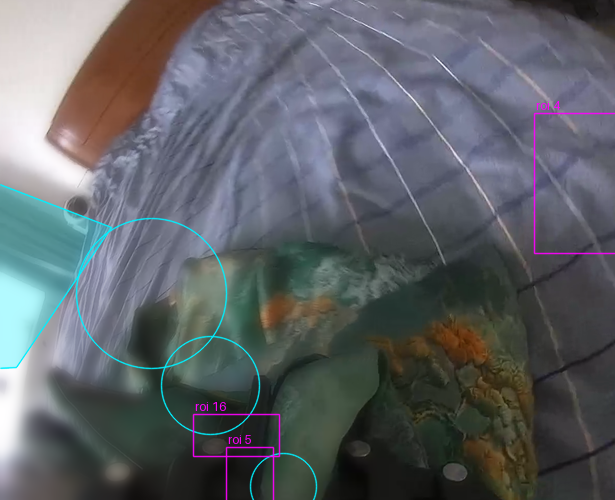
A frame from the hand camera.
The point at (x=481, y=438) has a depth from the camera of 0.10 m.
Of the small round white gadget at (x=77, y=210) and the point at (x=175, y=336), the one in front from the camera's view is the point at (x=175, y=336).
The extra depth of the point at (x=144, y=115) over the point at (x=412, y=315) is 1.20 m.
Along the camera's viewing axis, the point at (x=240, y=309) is 0.23 m out.
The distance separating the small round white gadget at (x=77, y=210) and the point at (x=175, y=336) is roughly 2.09 m.
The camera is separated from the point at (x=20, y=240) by 1.61 m.
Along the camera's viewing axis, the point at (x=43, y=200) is 1.79 m out.
